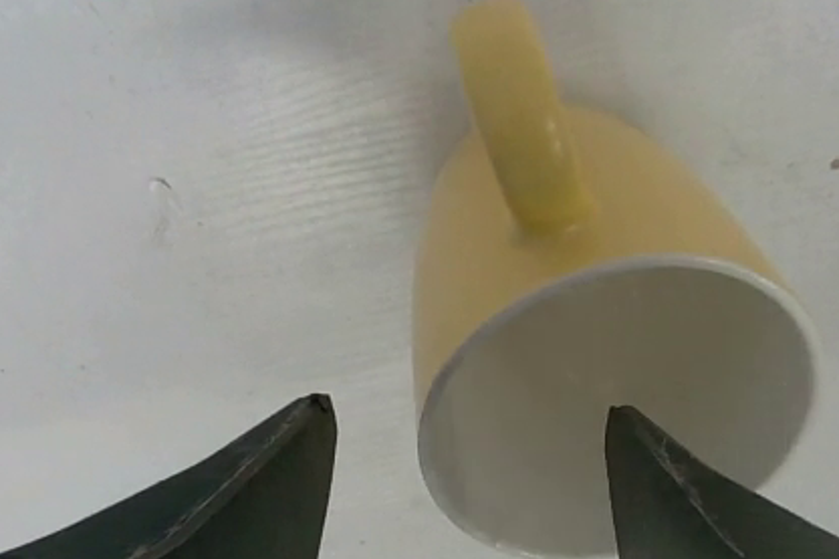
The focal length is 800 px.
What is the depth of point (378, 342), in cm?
26.1
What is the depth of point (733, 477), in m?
0.174
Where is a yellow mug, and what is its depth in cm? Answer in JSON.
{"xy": [579, 231], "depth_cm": 13.6}
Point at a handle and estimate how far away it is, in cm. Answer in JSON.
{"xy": [507, 77], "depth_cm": 12.5}
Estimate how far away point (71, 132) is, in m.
0.209
